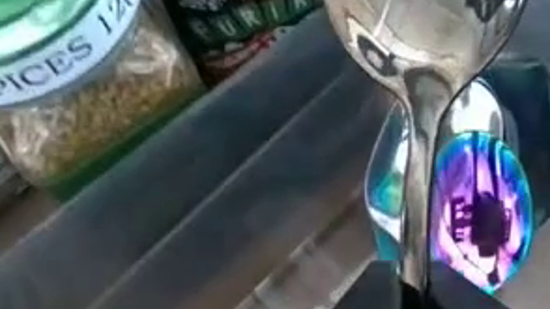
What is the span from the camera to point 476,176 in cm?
14.8

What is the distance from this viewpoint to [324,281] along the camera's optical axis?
0.623 ft

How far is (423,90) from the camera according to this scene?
9.9 cm

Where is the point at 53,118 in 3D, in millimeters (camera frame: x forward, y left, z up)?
(121, 42, 7)

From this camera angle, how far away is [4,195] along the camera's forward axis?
22.5 cm

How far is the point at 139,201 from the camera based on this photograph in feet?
0.49

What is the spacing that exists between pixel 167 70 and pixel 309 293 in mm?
90

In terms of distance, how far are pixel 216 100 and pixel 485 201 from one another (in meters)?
0.07

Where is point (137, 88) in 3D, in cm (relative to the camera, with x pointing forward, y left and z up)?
(12.8, 2.7, 1.3)

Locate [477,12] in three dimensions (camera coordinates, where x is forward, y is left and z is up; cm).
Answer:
(9.7, -3.3, 2.3)

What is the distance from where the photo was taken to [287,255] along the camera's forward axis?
7.65 inches

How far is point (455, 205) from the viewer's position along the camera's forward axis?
0.483 feet

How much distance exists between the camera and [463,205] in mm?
147

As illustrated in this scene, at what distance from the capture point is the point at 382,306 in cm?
8.2

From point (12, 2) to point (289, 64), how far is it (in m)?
0.07
